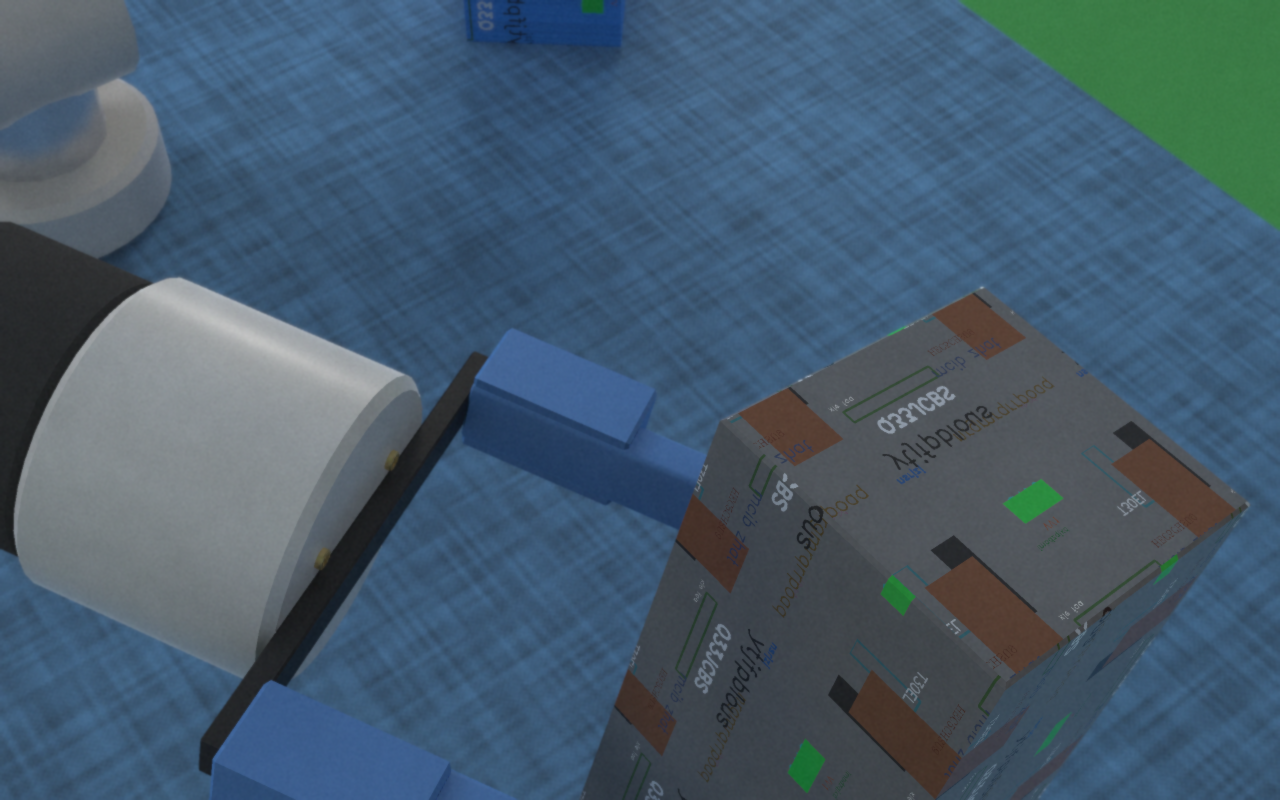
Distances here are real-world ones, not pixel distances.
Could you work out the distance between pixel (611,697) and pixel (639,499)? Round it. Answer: 18 centimeters
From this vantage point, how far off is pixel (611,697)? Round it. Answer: 58 centimeters
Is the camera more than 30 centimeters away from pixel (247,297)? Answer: yes
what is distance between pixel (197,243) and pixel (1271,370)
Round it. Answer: 45 centimeters
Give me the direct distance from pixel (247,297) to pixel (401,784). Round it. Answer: 40 centimeters
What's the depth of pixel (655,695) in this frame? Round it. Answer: 35 centimeters
